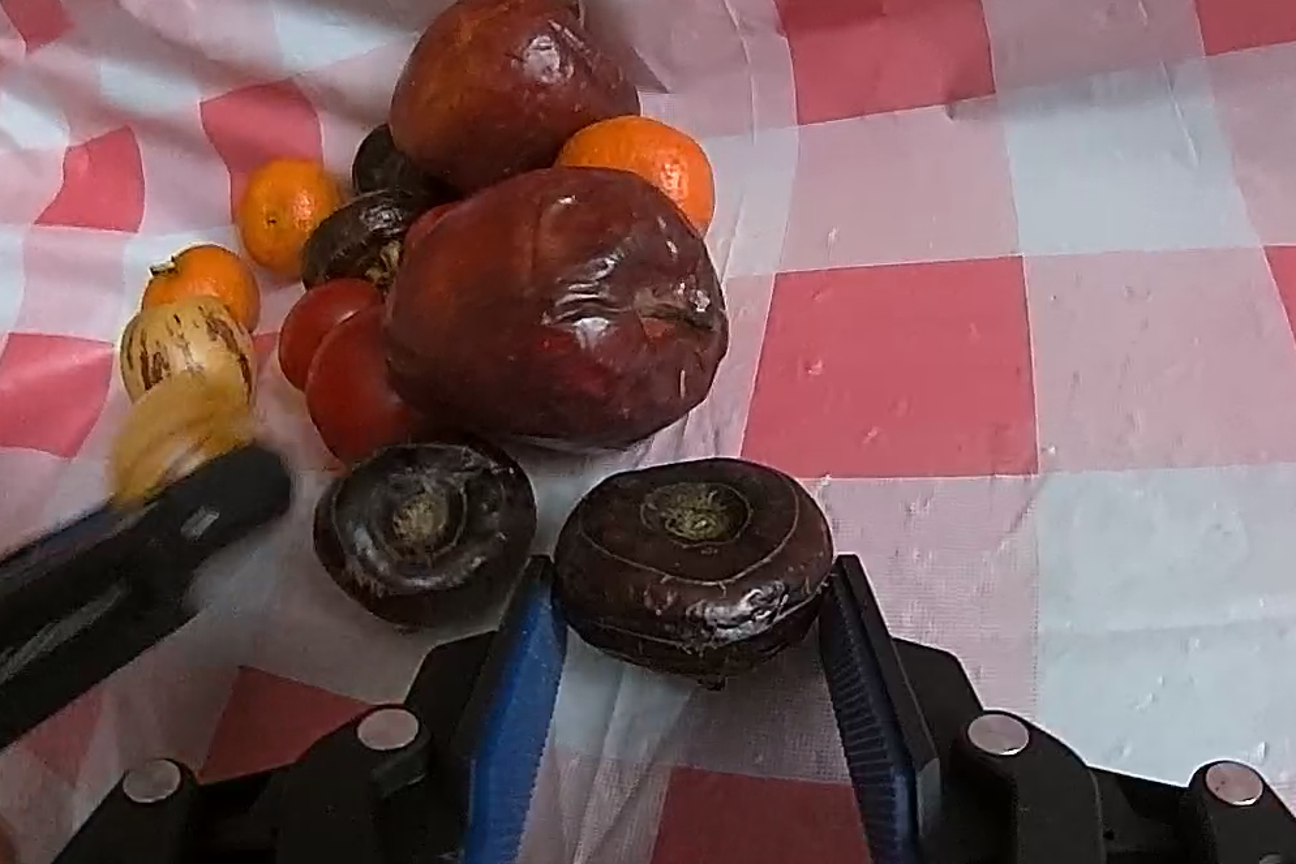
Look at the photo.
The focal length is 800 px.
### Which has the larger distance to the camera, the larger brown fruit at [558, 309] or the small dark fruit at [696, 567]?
The larger brown fruit

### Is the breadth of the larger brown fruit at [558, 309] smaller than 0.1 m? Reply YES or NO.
YES

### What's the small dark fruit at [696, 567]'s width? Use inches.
1.5 in

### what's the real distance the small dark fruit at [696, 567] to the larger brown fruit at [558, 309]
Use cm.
5.0 cm

